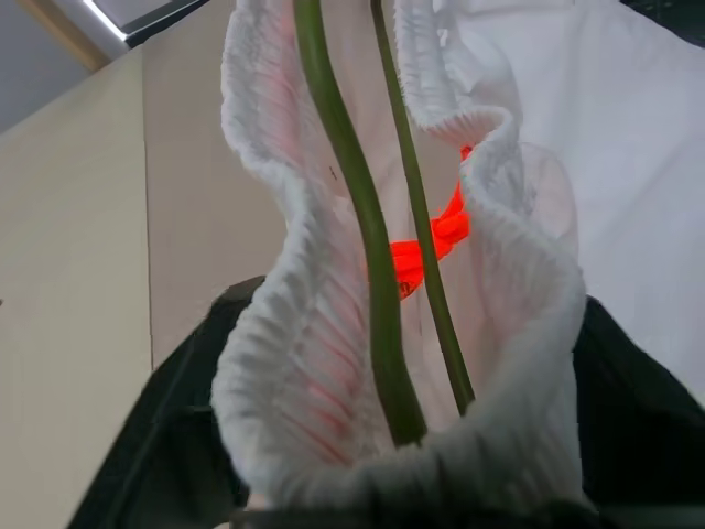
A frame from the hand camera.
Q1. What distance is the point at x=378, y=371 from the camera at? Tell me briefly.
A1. Along the camera's viewing axis, the point at x=378, y=371 is 7.1 centimeters out.

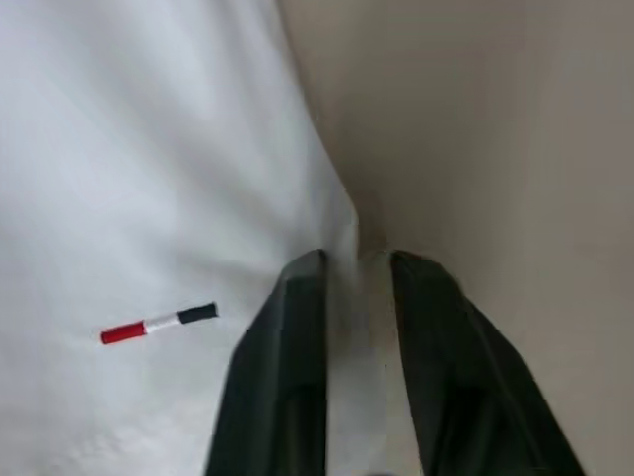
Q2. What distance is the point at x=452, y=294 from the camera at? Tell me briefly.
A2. Along the camera's viewing axis, the point at x=452, y=294 is 7.7 centimeters out.

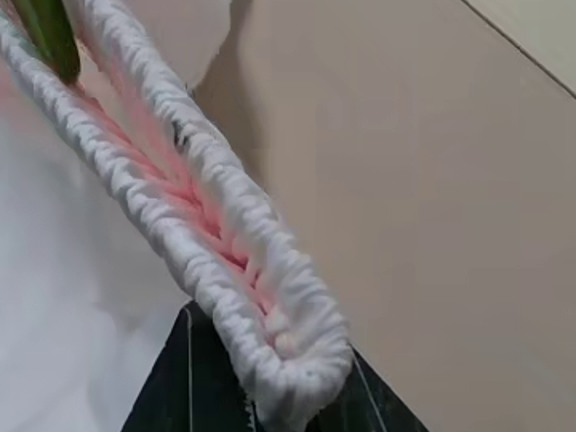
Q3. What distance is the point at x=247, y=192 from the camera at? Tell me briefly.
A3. Along the camera's viewing axis, the point at x=247, y=192 is 7.5 centimeters out.

